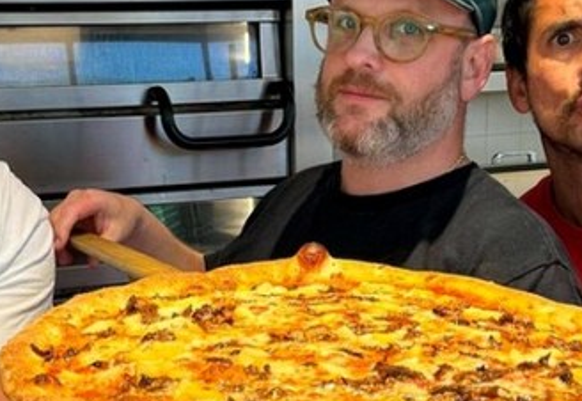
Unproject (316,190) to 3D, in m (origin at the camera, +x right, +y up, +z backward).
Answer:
(0.04, 0.02, -1.64)

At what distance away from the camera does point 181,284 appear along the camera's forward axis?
1.34 m

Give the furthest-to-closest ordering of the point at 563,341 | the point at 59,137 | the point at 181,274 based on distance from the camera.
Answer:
the point at 59,137
the point at 181,274
the point at 563,341

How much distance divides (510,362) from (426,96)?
0.48m

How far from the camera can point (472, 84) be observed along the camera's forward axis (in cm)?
149

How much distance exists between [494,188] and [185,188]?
2.67 feet

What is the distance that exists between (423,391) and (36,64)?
1.23 m

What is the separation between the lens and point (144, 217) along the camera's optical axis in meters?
1.78

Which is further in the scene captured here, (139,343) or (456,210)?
(456,210)

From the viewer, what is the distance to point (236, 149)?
2.06 metres

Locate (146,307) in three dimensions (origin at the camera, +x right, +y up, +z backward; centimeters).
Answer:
(-20, -15, -128)

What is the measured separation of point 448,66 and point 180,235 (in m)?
0.84

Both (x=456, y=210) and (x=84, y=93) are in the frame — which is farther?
(x=84, y=93)

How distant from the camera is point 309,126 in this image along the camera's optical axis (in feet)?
6.98

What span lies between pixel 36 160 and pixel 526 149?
205 cm

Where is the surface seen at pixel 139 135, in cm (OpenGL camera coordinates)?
(-32, 14, -196)

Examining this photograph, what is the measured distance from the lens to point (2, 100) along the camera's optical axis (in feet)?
6.08

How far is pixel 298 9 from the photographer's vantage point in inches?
81.7

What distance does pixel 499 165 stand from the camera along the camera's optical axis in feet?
11.0

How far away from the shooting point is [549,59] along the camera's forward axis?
148 cm

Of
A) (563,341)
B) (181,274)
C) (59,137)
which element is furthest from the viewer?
(59,137)

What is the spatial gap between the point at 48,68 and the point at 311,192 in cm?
66

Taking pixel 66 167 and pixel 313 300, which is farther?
pixel 66 167
